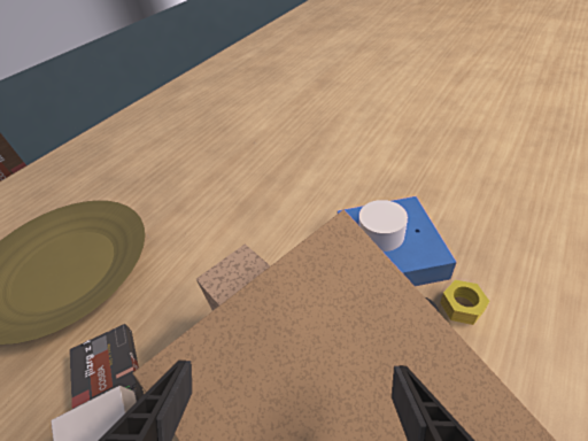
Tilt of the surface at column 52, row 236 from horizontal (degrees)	20
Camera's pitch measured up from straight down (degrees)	45
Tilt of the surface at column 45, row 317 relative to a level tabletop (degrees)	22
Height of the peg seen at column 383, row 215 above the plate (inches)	1
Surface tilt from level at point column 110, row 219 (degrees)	21
